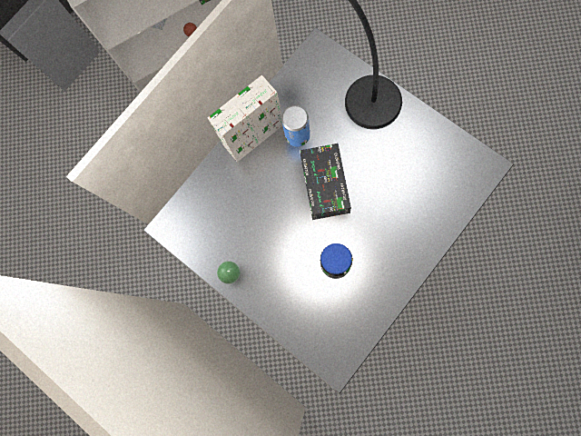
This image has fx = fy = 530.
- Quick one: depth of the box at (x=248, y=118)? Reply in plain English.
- The scene depth at the box at (x=248, y=118) is 4.0 ft.
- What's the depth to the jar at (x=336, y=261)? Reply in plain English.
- The depth of the jar at (x=336, y=261) is 4.0 ft.
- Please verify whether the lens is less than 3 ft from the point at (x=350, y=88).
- No.
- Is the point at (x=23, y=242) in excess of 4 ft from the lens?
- Yes.
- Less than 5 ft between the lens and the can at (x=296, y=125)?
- Yes.
